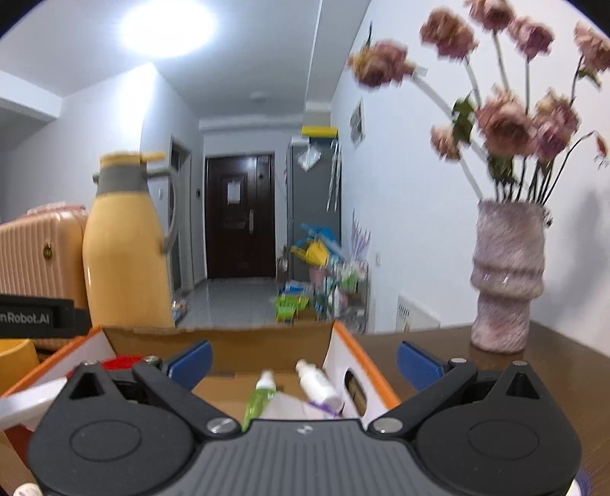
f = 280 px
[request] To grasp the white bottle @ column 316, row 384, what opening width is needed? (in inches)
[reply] Something like 1.2 in.
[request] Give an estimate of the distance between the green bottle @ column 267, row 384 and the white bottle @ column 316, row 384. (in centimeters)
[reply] I get 5.2 cm.
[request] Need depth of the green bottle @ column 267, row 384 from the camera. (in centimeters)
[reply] I'd say 28.6 cm.
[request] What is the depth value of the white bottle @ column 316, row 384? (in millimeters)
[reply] It's roughly 289 mm from the lens.
